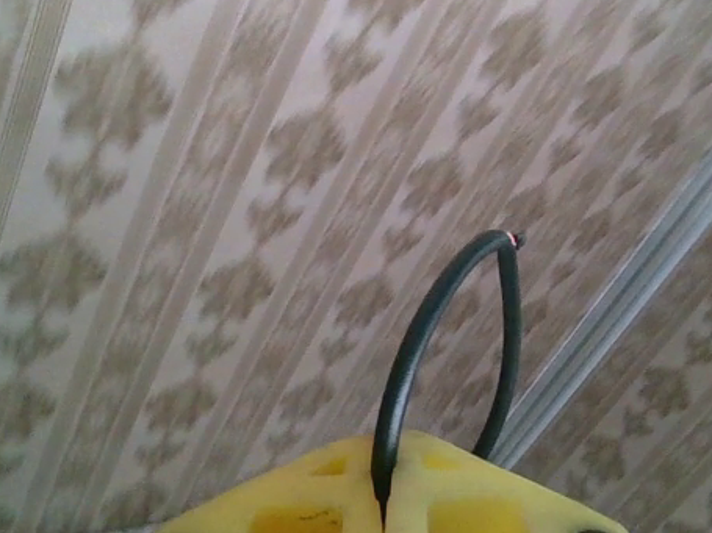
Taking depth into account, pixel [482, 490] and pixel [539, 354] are 0.831 metres apart.
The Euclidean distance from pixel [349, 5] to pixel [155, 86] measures 0.138 metres.
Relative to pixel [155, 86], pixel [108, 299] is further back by 0.080 metres.
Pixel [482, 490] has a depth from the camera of 0.073 metres.
